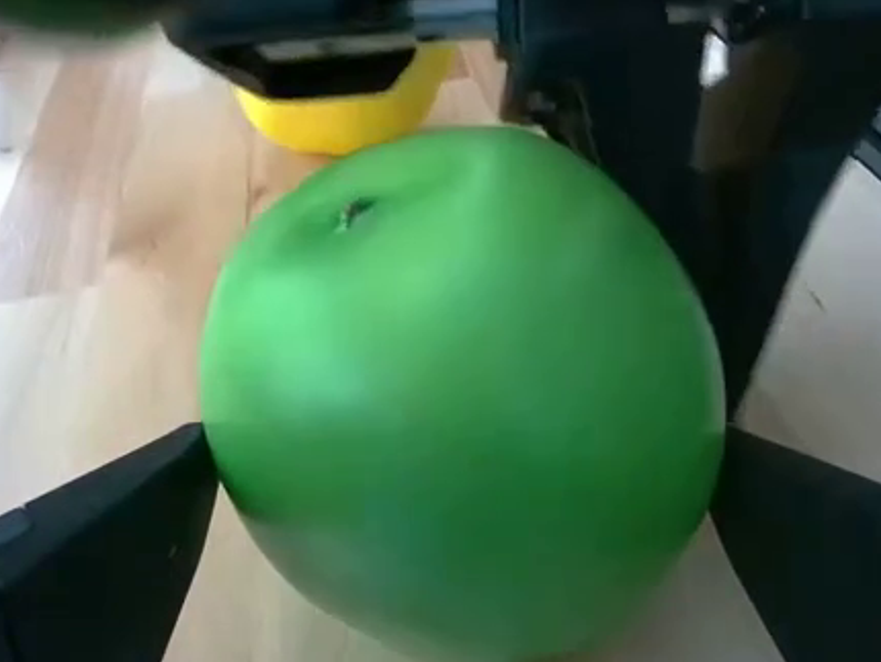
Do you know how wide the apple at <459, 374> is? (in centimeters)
7.0 cm

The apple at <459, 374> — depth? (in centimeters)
7.5 cm

